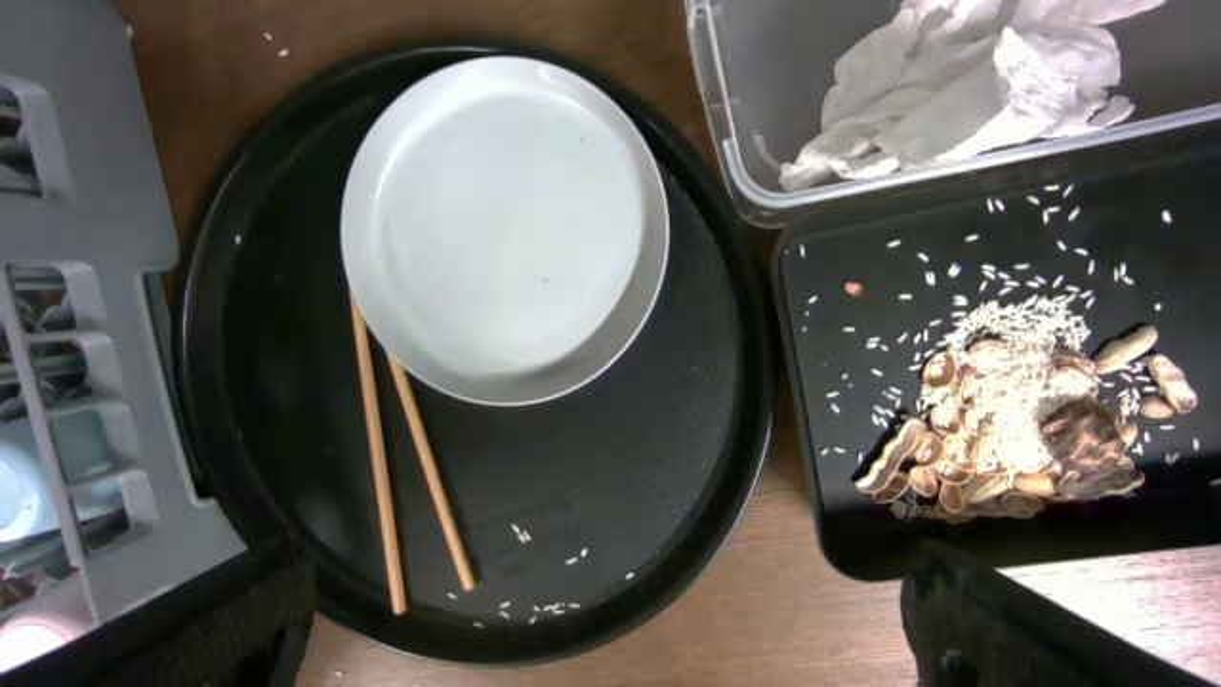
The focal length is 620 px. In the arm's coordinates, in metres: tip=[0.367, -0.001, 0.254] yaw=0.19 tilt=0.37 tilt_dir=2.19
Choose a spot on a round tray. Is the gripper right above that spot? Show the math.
Round tray: pixel (617, 468)
Where the gripper would land: (679, 362)
Gap right in the image ≈ -0.036 m
Gap up in the image ≈ -0.063 m
Image right, in the arm's axes = (cos(yaw), sin(yaw)) = (cos(0.19), sin(0.19)) = (0.982, 0.189)
Image up, in the arm's axes = (-sin(yaw), cos(yaw)) = (-0.189, 0.982)
Move = gap right × image right + gap up × image up = -0.036 × (0.982, 0.189) + (-0.063) × (-0.189, 0.982) = (-0.023, -0.069) m
Target = tip + move = (0.367, -0.001) + (-0.023, -0.069) = (0.344, -0.070) m
Length of the move = √((-0.023)² + (-0.069)²) = 0.073 m
Lined up (within 0.02 m)? 0.073 ≥ 0.02, so no
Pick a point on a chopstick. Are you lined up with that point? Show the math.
Chopstick: pixel (357, 317)
Where the gripper would land: (679, 362)
Gap right in the image ≈ -0.196 m
Gap up in the image ≈ 0.020 m
Image right, in the arm's axes = (cos(yaw), sin(yaw)) = (cos(0.19), sin(0.19)) = (0.982, 0.189)
Image up, in the arm's axes = (-sin(yaw), cos(yaw)) = (-0.189, 0.982)
Move = gap right × image right + gap up × image up = -0.196 × (0.982, 0.189) + 0.020 × (-0.189, 0.982) = (-0.196, -0.017) m
Target = tip + move = (0.367, -0.001) + (-0.196, -0.017) = (0.171, -0.018) m
Length of the move = √((-0.196)² + (-0.017)²) = 0.197 m
Lined up (within 0.02 m)? 0.197 ≥ 0.02, so no
